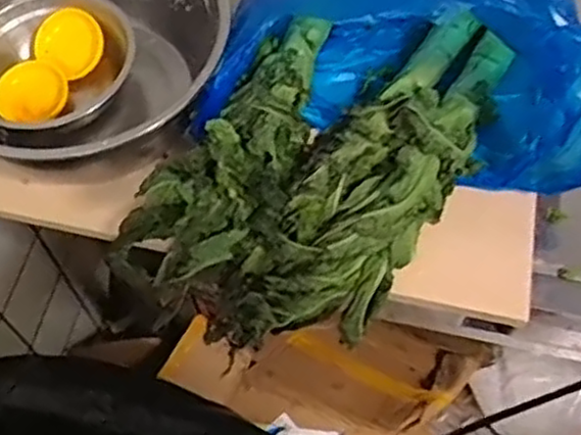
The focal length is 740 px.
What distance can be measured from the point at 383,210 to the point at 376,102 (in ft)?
0.452

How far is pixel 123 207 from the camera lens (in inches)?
32.88

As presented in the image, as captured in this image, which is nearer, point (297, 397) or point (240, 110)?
point (240, 110)

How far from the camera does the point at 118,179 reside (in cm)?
83.6

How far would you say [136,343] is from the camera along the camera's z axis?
1358 mm

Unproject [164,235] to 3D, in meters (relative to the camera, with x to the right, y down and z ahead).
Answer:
(-0.136, 0.019, 0.793)

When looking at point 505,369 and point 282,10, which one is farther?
point 505,369

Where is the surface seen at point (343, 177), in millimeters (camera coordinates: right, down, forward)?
(58, -44, 814)

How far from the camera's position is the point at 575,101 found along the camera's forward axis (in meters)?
0.739

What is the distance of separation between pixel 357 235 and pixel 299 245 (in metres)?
0.063

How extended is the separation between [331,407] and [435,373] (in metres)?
0.259

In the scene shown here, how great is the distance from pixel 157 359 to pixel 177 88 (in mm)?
620

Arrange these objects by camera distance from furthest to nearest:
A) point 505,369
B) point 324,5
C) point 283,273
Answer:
point 505,369
point 283,273
point 324,5

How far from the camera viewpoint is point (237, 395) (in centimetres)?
134.7

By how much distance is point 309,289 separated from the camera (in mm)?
755

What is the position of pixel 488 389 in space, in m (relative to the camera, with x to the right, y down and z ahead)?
(0.385, 0.335, 1.491)

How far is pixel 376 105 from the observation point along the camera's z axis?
2.773 feet

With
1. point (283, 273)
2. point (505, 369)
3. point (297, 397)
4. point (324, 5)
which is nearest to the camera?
point (324, 5)

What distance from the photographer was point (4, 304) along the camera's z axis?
1132 mm

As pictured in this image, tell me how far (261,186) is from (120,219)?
176 mm

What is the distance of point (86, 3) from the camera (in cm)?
88.2

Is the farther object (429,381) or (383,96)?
(429,381)

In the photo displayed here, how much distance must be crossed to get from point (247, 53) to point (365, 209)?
21.1cm
